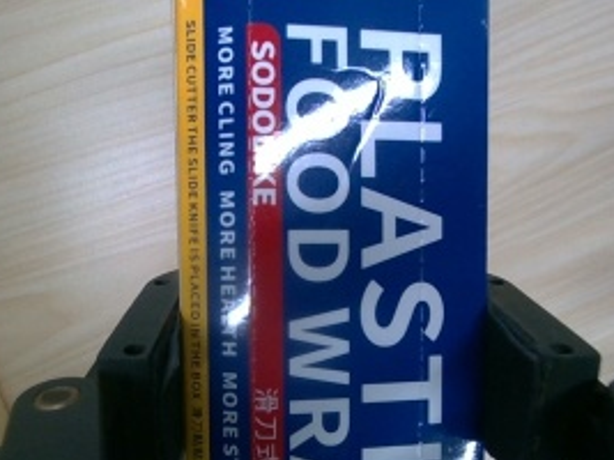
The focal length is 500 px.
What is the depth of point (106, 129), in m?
0.263
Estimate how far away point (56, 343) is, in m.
0.269
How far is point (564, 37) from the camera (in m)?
0.305
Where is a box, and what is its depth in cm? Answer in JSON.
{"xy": [332, 86], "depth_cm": 8.1}
